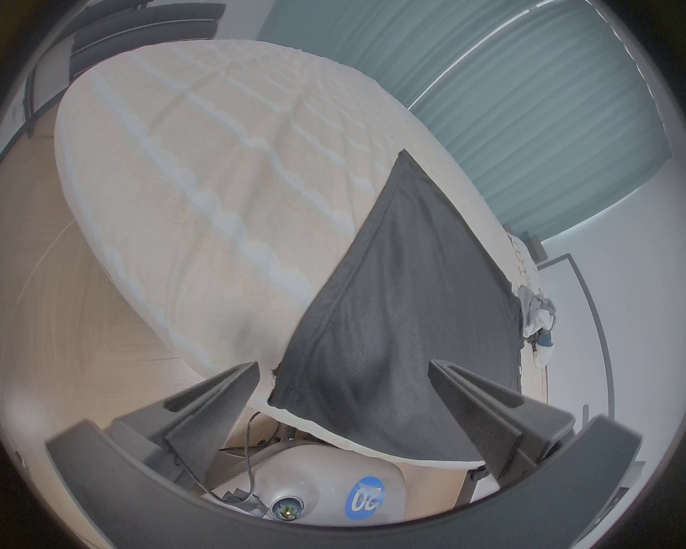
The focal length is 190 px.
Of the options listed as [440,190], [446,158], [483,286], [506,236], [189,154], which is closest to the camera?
[189,154]

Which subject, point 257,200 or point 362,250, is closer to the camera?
point 257,200

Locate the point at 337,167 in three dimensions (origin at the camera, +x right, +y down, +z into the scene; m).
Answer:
(-0.005, -0.120, 0.190)

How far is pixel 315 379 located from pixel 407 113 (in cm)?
112.3

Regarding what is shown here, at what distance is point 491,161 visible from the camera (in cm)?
106.6

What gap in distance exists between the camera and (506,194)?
3.886 feet

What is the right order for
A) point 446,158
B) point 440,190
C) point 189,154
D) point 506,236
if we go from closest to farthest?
1. point 189,154
2. point 440,190
3. point 446,158
4. point 506,236

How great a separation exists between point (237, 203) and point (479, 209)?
88.9 cm

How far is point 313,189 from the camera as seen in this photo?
15.9 centimetres

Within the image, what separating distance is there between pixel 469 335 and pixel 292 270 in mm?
257

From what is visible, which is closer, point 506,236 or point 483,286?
point 483,286

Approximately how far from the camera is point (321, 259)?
137 mm

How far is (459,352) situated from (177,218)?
0.304 m

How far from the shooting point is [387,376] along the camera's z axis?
131 mm

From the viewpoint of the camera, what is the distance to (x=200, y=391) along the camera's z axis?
5.4cm

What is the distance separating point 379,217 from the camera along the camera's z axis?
18.8cm

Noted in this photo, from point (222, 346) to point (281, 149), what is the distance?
17.4cm

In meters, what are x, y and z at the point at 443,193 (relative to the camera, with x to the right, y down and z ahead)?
(0.225, -0.179, 0.361)

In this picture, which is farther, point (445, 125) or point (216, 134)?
point (445, 125)

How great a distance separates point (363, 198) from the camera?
19.4 centimetres

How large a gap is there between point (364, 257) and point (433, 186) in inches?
11.70

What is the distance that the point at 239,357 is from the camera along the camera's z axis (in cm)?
9.3

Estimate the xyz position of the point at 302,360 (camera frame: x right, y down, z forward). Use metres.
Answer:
(-0.024, 0.051, 0.104)
